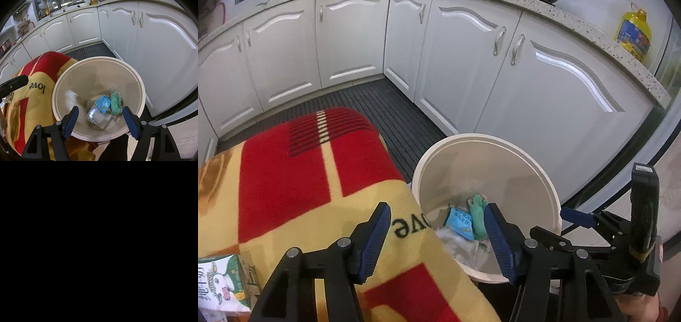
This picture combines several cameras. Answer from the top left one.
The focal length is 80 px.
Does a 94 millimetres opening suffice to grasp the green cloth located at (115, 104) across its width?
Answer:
Yes
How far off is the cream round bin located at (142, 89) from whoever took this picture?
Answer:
176 millimetres
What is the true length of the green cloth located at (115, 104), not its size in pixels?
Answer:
118 millimetres
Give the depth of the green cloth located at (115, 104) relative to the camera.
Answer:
352 millimetres
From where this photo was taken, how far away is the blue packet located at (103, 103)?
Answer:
371 millimetres
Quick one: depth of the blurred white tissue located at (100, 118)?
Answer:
332 millimetres
